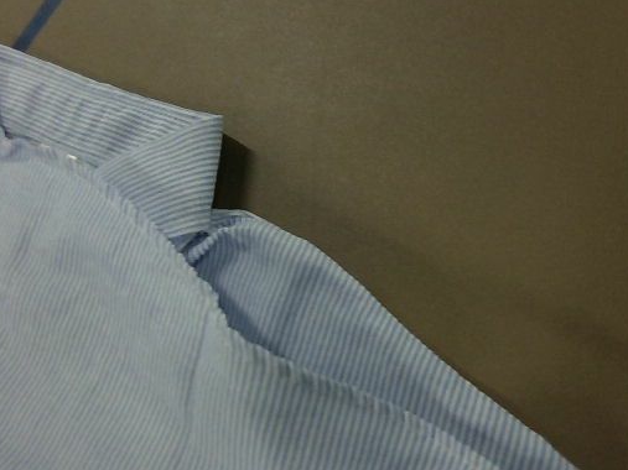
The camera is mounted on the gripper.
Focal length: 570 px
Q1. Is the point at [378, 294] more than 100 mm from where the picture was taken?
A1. Yes

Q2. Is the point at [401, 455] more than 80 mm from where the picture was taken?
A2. Yes

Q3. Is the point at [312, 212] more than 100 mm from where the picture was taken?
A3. Yes

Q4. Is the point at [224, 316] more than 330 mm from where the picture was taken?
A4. No

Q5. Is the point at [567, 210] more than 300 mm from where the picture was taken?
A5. No

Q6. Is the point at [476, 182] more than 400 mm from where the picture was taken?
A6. No

